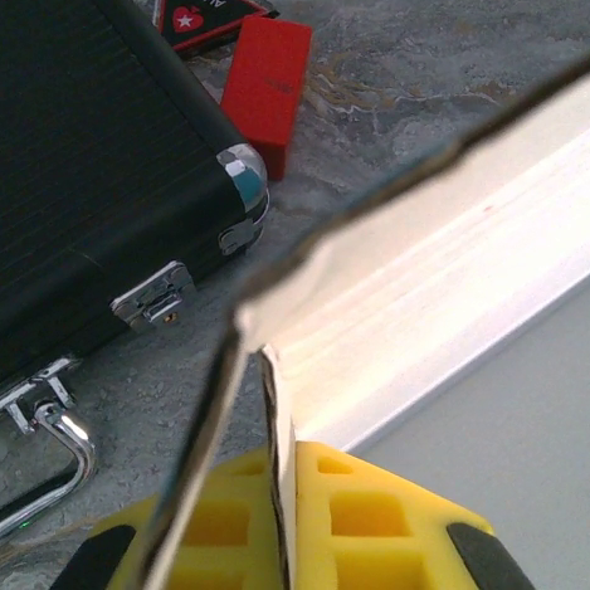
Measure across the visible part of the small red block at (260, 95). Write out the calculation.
Physical span: about 2.9 cm
Edges: (225, 88), (297, 104)
Span in pixels = sqrt((297 - 225)^2 + (104 - 88)^2) = 74 px
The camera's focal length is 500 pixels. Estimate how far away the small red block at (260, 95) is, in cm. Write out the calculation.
Depth = focal length * physical span / span in pixels = 500 * 2.9 / 74 = 19.6 cm
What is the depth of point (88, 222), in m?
0.14
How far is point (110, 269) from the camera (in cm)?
14.3
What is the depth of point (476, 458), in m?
0.19
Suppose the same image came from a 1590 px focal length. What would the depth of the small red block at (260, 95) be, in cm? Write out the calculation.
Depth = focal length * physical span / span in pixels = 1590 * 2.9 / 74 = 62.3 cm
